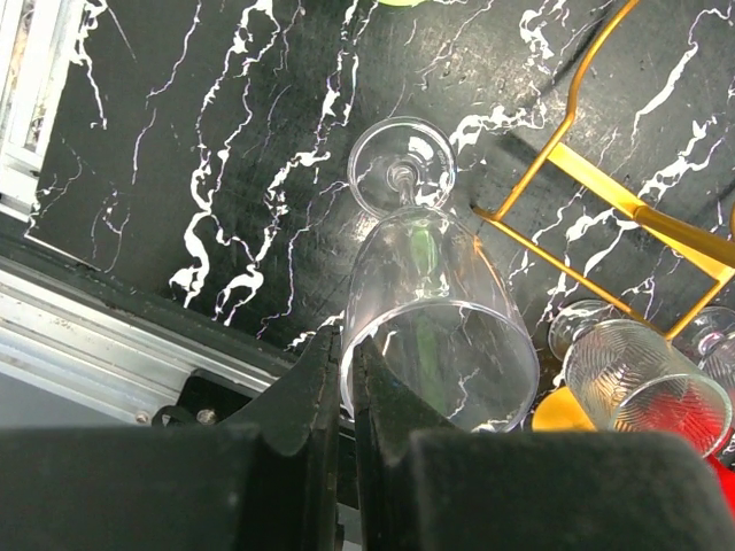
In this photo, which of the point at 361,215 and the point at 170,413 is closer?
the point at 361,215

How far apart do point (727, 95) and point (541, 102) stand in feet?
0.390

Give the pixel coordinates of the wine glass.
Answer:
(428,287)

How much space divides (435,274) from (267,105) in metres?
0.229

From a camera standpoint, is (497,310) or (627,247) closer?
(497,310)

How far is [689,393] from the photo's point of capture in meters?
0.280

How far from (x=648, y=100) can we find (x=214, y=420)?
392 mm

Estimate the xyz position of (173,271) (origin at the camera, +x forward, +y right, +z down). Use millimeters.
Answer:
(362, -143, -3)

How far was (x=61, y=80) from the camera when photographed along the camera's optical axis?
0.314 metres

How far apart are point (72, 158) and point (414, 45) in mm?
240

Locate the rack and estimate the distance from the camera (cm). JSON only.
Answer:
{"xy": [679, 235], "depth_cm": 26.0}

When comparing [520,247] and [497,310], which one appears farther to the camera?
[520,247]

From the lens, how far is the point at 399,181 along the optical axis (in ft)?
1.098

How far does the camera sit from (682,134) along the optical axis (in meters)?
0.330

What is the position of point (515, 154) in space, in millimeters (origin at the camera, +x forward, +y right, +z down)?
(334, 98, -81)

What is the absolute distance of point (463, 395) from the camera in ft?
0.469

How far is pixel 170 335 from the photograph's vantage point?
384mm

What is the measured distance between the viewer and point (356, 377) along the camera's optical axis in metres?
0.104

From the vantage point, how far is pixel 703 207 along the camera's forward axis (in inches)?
13.72
